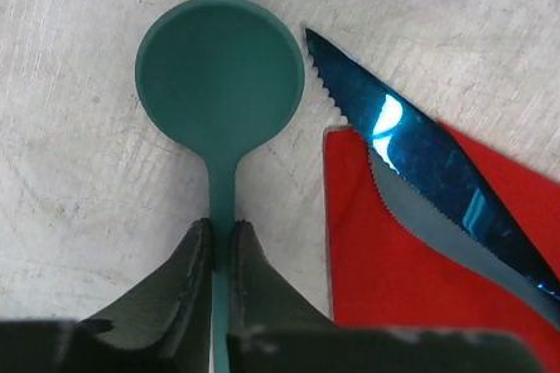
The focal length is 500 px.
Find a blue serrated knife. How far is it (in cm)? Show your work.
Position in the image: (430, 185)
Edge pixels: (402, 222), (475, 166)
Size in the image = √((475 − 402)² + (222 − 166)²) = 92 px
Actual size ≈ 2.6 cm
Distance from the camera = focal length × actual size ÷ size in the image = 500 × 2.6 ÷ 92 = 14.1 cm
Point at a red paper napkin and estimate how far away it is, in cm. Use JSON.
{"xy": [391, 280], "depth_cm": 15.5}
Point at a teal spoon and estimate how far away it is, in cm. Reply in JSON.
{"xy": [217, 63], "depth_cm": 12.4}
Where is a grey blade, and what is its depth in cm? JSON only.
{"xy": [414, 212], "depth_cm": 14.5}
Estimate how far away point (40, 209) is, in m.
0.151
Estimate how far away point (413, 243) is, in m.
0.150
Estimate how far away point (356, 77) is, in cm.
13.1
